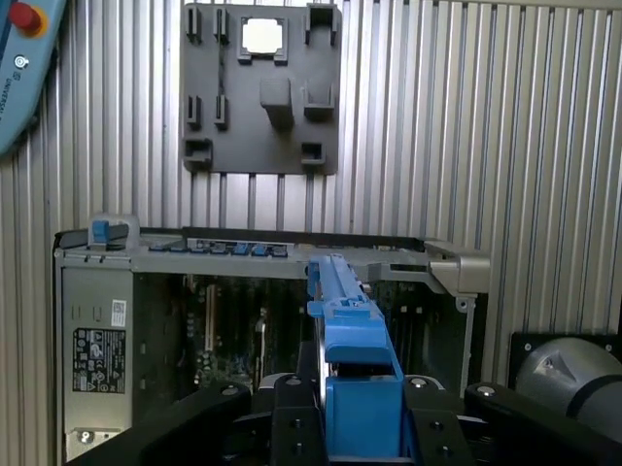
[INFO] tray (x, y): x=262, y=126
